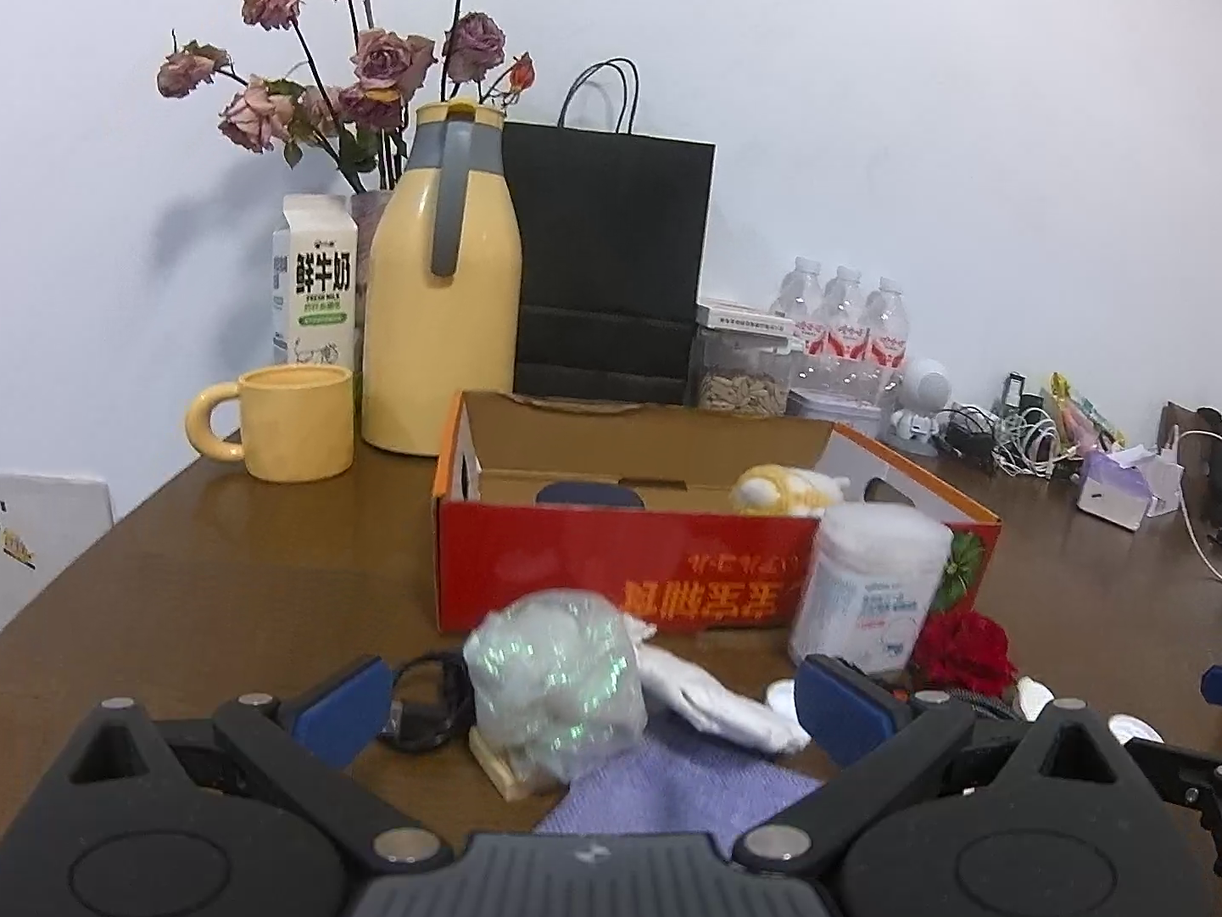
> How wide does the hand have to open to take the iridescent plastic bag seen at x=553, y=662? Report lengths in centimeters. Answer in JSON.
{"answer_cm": 5.3}
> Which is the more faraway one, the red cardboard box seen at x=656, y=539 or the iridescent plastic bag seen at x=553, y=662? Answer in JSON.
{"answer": "red cardboard box"}
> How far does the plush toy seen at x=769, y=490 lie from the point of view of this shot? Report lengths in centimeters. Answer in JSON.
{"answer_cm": 38.8}
